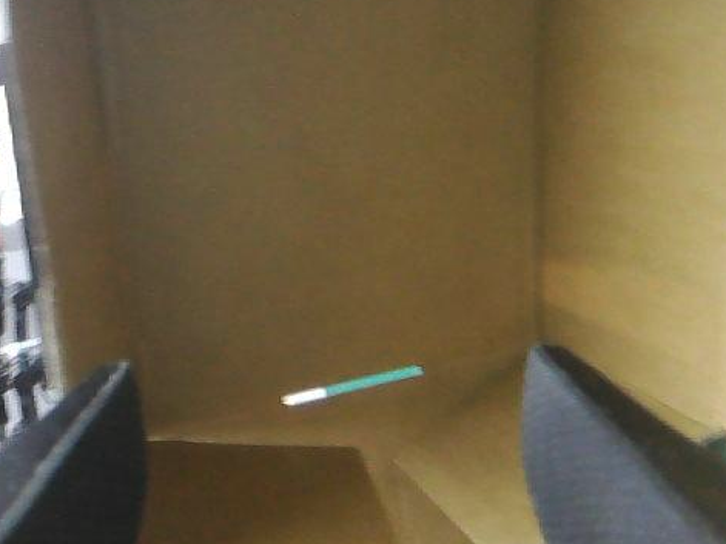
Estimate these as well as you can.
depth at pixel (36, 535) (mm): 82
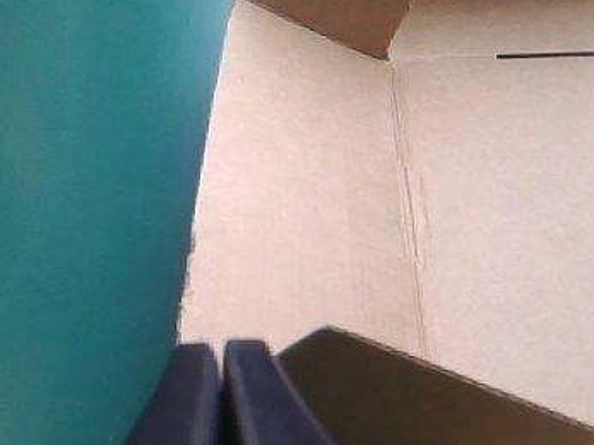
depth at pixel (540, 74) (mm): 475
